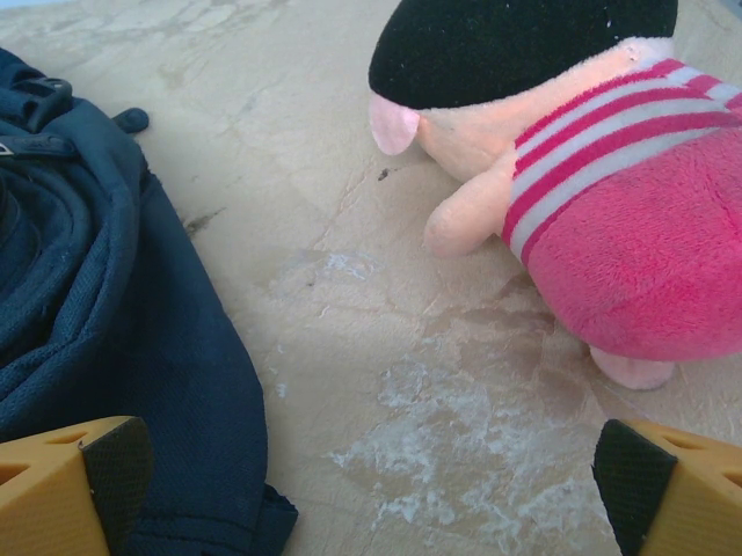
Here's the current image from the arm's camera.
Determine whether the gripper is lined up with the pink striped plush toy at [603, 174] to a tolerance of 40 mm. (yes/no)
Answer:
no
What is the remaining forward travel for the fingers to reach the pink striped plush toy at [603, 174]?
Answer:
Around 2.1 in to go.
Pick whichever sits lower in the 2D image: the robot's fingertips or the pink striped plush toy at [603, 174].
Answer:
The robot's fingertips are lower in the 2D image.
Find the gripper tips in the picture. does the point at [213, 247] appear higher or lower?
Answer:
In the picture, the point at [213, 247] appears higher than the gripper tips.
